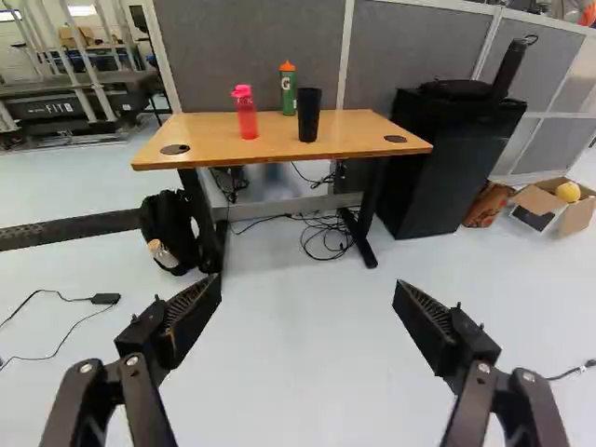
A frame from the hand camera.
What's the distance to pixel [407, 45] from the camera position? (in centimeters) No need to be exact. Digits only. 114
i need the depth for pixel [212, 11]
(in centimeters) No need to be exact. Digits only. 91
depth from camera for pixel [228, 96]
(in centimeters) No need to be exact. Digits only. 112
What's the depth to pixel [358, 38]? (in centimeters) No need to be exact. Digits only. 108
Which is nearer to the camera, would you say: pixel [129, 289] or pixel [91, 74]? pixel [129, 289]
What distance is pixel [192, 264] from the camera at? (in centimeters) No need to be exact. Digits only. 121
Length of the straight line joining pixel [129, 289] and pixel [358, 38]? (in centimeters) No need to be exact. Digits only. 170
